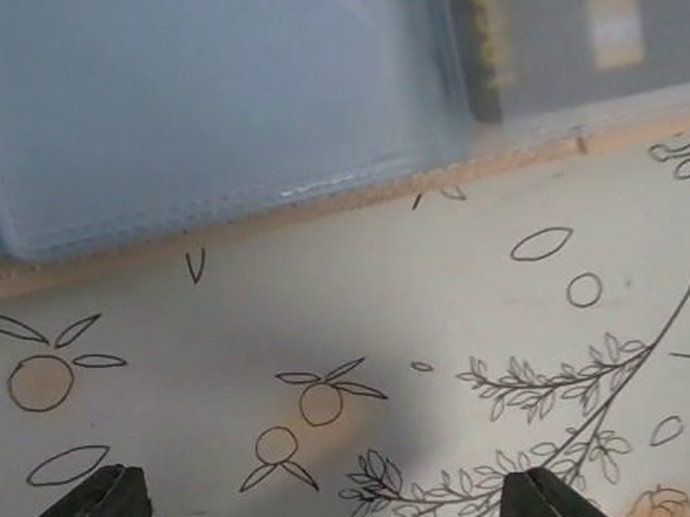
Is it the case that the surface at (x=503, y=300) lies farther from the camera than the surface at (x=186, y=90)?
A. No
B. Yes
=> B. Yes
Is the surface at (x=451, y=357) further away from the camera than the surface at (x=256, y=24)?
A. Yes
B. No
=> A. Yes
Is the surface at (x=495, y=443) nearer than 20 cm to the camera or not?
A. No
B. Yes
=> B. Yes
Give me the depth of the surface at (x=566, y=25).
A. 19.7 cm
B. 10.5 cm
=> B. 10.5 cm
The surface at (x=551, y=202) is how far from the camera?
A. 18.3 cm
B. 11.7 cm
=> B. 11.7 cm
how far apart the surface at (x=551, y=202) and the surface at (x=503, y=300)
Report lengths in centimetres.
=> 1.8 cm
